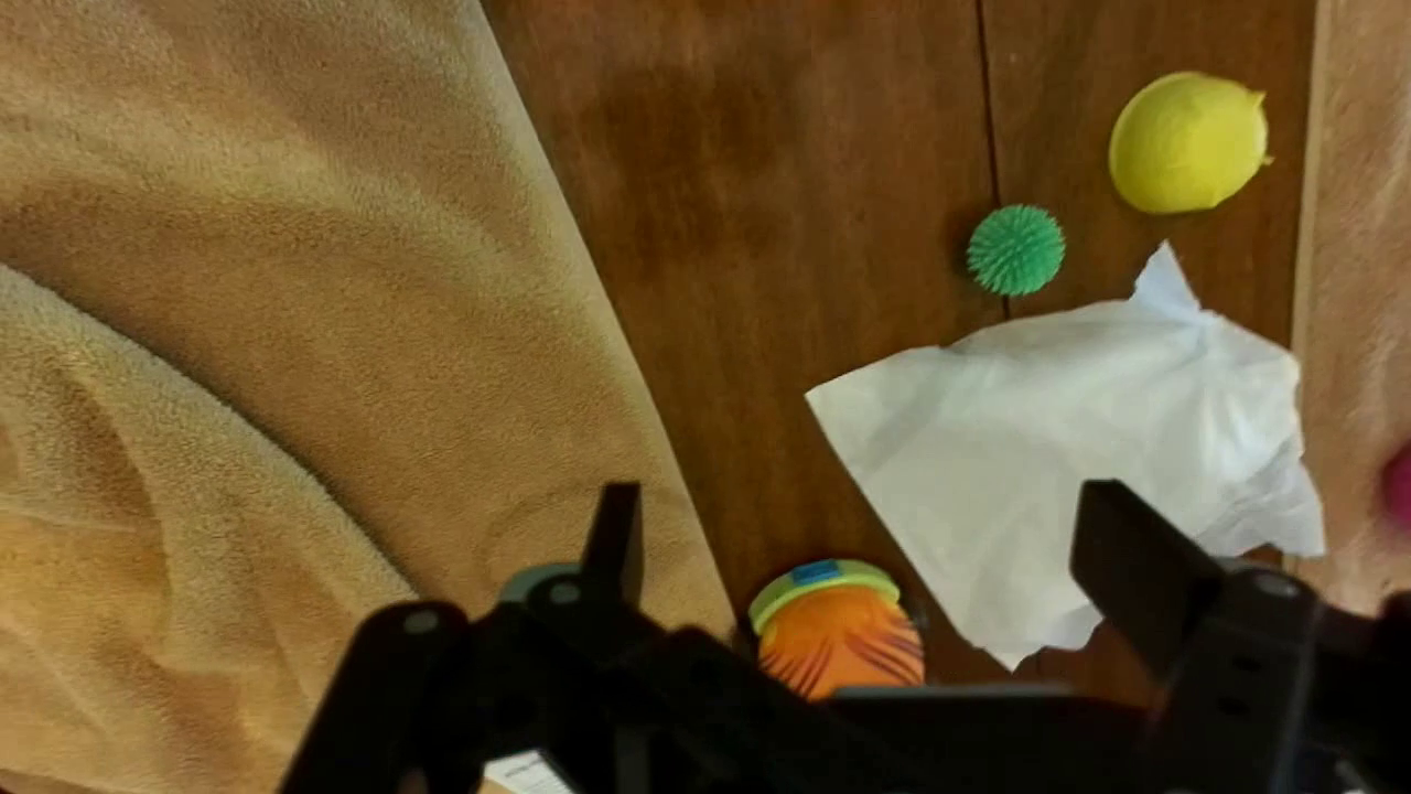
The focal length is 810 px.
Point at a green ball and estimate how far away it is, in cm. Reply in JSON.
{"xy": [1015, 251], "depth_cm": 34.3}
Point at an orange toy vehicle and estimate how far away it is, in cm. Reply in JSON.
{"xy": [837, 645], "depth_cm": 36.3}
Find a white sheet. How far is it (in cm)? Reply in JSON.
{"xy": [1026, 430], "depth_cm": 37.7}
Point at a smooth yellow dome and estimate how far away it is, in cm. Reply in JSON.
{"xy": [1188, 145], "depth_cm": 33.7}
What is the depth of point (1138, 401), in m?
0.365
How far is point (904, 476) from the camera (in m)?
0.392
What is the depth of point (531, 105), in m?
0.330
